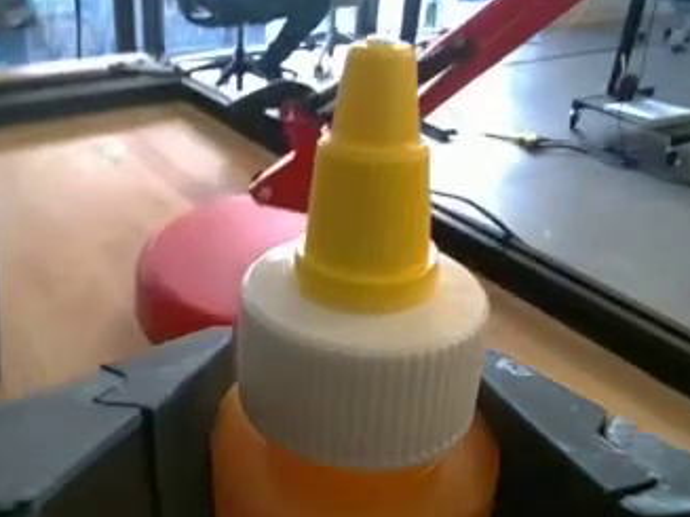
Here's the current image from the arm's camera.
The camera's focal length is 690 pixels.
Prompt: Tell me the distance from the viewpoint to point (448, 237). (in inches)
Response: 16.1 in

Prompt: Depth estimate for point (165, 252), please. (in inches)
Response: 13.0 in

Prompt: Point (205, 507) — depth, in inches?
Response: 3.1 in

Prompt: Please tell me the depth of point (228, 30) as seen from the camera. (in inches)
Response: 125.2 in

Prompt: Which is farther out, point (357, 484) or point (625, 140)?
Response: Point (625, 140)

